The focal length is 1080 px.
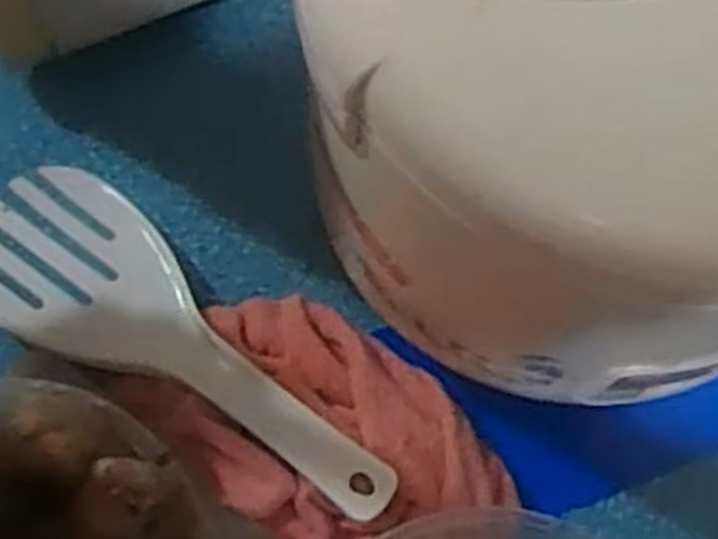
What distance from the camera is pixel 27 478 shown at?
405 mm

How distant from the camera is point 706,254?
30.5 centimetres

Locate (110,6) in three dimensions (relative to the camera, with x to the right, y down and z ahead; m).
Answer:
(-0.124, -0.131, 0.543)

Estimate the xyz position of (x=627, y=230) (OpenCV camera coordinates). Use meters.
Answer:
(0.077, -0.011, 0.307)

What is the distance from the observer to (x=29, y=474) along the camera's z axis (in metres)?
0.405

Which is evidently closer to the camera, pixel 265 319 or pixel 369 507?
pixel 369 507

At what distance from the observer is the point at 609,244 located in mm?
312

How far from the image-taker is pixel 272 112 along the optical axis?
588 millimetres

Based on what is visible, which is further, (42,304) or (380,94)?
(42,304)

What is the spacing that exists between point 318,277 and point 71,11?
0.180 m

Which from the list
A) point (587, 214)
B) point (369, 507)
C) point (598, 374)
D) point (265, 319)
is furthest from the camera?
point (265, 319)

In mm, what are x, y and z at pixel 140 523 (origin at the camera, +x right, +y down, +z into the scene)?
(-79, 92, 394)

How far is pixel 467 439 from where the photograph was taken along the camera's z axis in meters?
0.516

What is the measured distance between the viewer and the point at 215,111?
23.18 inches

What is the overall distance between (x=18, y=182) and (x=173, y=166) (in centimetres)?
7.9

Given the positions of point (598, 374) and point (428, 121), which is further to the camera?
point (598, 374)

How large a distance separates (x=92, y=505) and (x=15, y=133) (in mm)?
258

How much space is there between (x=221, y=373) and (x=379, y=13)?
237 millimetres

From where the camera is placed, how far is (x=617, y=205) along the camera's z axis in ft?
1.006

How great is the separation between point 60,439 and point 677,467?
0.997 feet

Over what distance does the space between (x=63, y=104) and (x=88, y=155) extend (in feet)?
0.113

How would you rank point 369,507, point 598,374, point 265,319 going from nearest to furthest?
1. point 598,374
2. point 369,507
3. point 265,319

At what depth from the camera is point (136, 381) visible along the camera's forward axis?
51.4 cm
